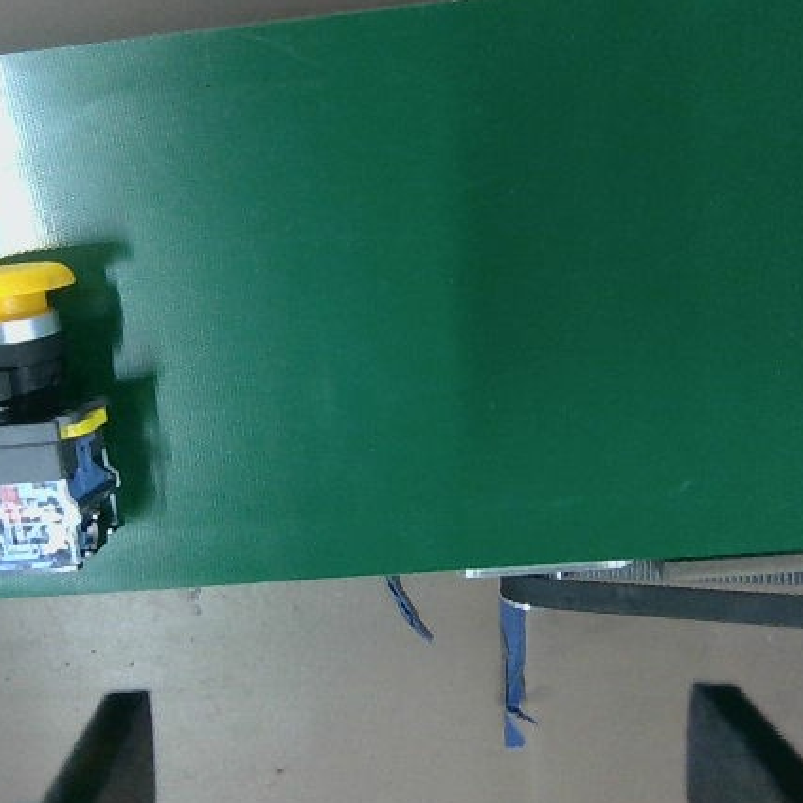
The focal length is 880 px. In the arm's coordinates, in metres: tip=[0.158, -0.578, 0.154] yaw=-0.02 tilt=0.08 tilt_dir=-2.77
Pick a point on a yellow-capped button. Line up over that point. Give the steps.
Yellow-capped button: at (8, 290)
Going straight down, the gripper lands at: (417, 549)
Error right in the picture ≈ -0.103 m
Error up in the picture ≈ 0.076 m
Picture right, in the arm's axes = (cos(yaw), sin(yaw)) = (cos(-0.02), sin(-0.02)) = (1.000, -0.020)
Picture up, in the arm's axes = (-sin(yaw), cos(yaw)) = (0.020, 1.000)
Move = error right × picture right + error up × picture up = -0.103 × (1.000, -0.020) + 0.076 × (0.020, 1.000) = (-0.101, 0.078) m
New position = tip + move = (0.158, -0.578) + (-0.101, 0.078) = (0.057, -0.500) m
Distance to move = √((-0.101)² + 0.078²) = 0.128 m
Lined up before the move (within 0.02 m)? 0.128 ≥ 0.02, so no
